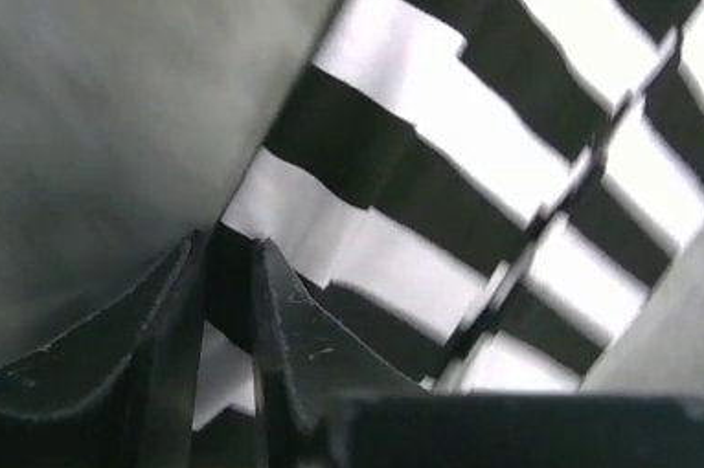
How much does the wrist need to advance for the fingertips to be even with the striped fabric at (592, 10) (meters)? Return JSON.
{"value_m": 0.061}
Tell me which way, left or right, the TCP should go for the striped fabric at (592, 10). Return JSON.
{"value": "right"}
